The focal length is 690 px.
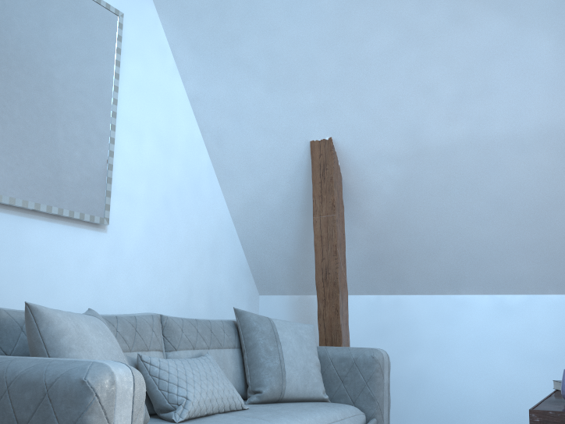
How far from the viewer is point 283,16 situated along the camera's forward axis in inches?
155

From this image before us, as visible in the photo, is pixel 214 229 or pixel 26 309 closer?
pixel 26 309

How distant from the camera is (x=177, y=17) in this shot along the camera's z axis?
420 cm

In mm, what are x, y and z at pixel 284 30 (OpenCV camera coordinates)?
(13, -1039, 3984)

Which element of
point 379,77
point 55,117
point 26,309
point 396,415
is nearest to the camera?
point 26,309

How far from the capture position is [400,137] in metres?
4.06

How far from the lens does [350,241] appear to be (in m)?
4.61

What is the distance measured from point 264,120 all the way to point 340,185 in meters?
0.62

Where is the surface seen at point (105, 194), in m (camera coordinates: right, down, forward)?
(-0.92, -0.09, 3.69)

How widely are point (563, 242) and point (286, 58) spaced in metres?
1.97

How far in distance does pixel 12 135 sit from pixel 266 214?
6.40 ft

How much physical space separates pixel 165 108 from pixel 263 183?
2.69 ft

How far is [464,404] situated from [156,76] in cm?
281

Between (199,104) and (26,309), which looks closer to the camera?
(26,309)

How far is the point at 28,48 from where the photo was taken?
3.28 metres

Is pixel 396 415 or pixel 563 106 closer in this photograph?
pixel 563 106

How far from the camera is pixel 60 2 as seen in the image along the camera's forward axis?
11.4 feet

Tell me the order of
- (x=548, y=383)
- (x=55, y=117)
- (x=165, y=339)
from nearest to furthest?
(x=165, y=339), (x=55, y=117), (x=548, y=383)

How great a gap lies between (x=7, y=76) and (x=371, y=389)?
2.33 meters

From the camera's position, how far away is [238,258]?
4.94 m

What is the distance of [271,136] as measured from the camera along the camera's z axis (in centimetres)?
440

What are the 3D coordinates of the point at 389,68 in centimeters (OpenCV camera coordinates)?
(60, -81, 387)

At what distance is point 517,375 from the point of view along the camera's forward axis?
4265 mm
